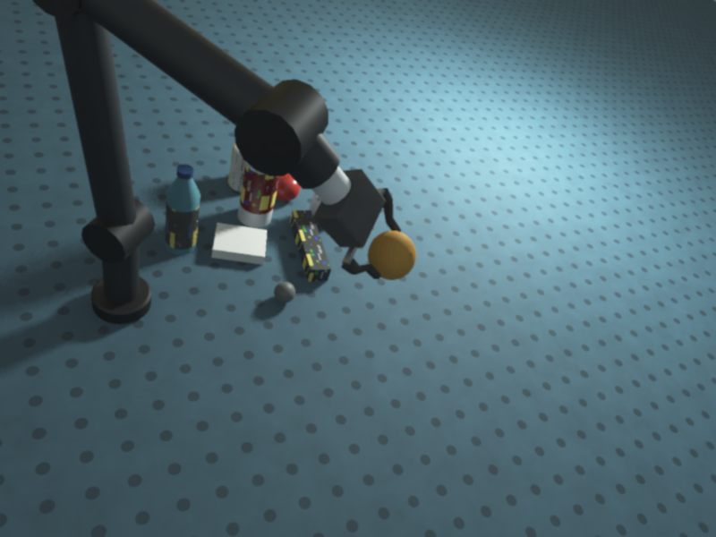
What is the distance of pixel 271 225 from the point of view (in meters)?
1.296

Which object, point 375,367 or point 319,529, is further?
point 375,367

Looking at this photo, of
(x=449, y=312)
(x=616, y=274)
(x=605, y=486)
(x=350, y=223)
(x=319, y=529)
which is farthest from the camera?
(x=616, y=274)

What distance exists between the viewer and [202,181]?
133.9cm

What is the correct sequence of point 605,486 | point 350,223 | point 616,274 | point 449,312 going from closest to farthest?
point 350,223
point 605,486
point 449,312
point 616,274

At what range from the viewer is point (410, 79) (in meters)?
2.024

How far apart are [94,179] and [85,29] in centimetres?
22.0

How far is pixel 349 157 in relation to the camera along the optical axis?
1.572 metres

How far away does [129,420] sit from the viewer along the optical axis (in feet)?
2.931

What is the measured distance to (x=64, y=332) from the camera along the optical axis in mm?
970

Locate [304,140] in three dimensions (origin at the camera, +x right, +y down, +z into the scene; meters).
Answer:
(-0.055, -0.132, 0.585)

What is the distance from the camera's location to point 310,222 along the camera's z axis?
128.0 centimetres

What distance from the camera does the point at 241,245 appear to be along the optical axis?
1190mm

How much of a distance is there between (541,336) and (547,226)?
0.432 m

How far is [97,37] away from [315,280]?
0.645 metres

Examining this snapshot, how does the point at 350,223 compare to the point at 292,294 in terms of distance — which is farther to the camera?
the point at 292,294

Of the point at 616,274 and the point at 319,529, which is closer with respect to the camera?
the point at 319,529

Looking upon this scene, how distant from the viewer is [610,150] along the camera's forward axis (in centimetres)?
205.0

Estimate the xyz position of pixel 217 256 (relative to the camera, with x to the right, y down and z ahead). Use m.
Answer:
(-0.292, -0.025, 1.176)

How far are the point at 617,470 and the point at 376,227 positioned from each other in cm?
73.1

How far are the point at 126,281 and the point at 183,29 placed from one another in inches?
19.44

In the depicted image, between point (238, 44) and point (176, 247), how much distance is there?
3.288 ft

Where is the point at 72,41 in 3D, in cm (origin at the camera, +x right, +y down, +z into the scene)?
(-34.3, -27.3, 68.0)
